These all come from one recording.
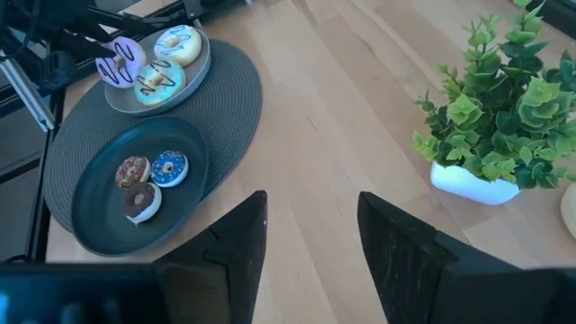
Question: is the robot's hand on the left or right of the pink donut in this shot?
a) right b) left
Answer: a

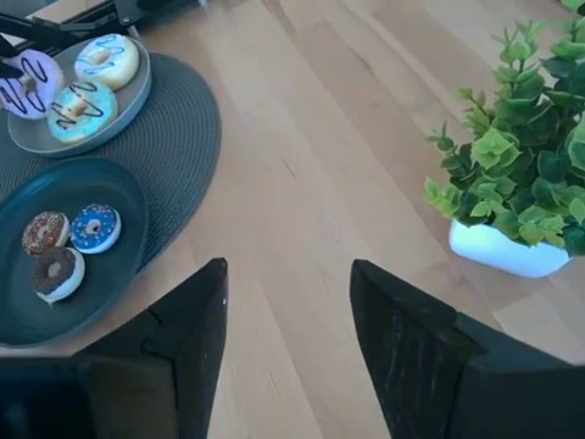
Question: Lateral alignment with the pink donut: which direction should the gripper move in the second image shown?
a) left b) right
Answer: a

